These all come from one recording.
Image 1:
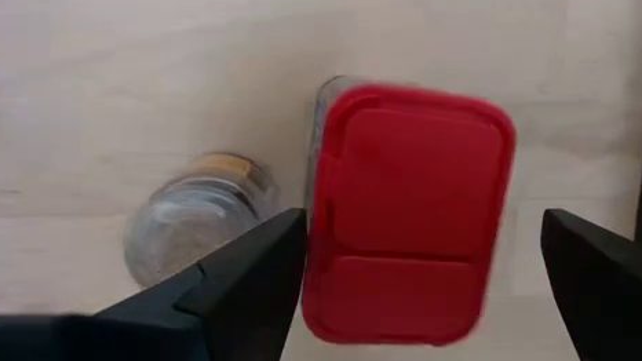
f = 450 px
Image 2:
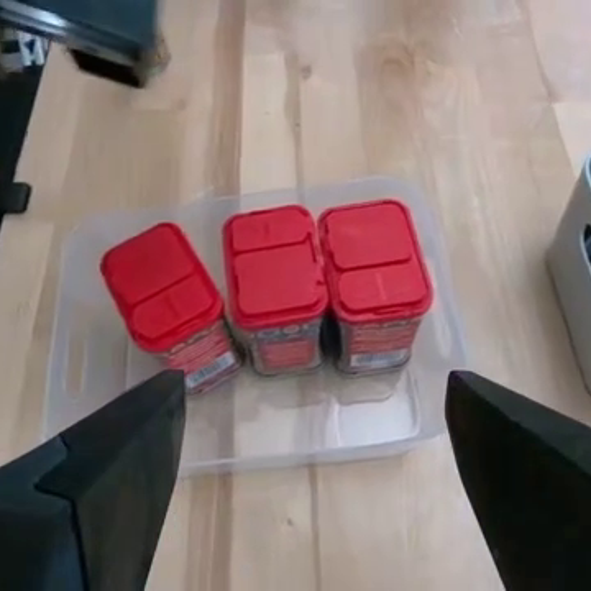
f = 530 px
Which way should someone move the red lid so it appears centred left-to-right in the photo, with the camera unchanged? right
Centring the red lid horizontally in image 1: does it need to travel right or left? left
